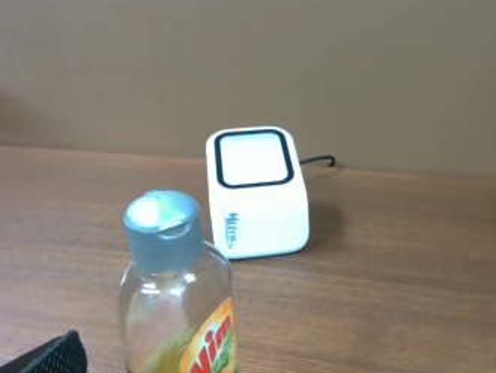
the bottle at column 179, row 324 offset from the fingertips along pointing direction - 92mm
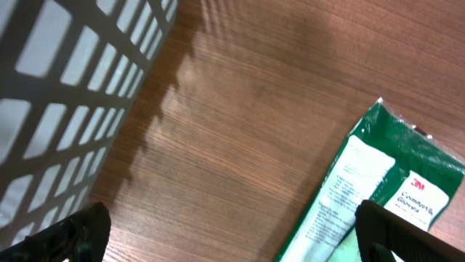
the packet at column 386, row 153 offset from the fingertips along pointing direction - 140mm
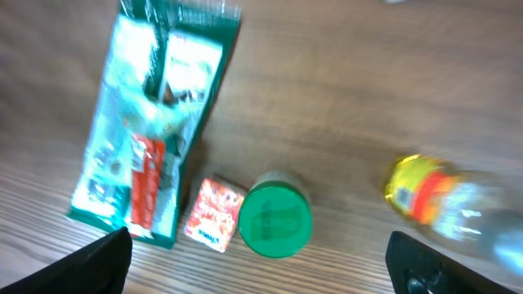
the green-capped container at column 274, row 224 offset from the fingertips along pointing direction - 108mm
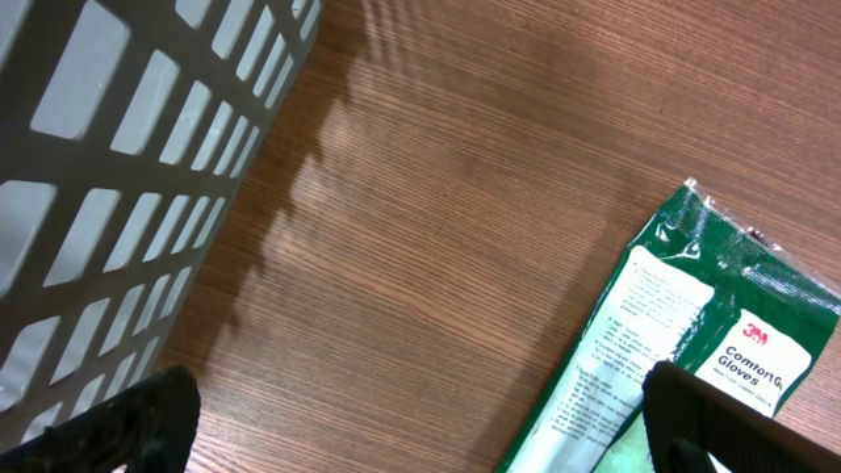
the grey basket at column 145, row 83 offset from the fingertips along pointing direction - 37mm
